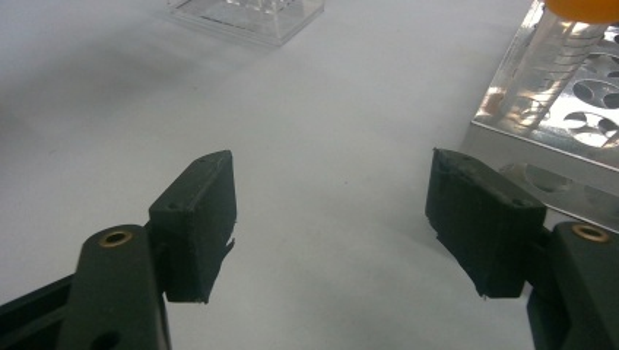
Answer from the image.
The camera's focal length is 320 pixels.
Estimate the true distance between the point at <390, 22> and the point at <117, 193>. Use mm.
about 284 mm
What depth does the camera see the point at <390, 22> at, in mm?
about 314 mm
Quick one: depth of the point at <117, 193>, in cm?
about 20.3 cm
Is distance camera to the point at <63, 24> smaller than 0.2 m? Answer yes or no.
no
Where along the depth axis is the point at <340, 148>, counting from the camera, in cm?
about 21.7 cm
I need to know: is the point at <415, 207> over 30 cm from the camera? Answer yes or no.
no
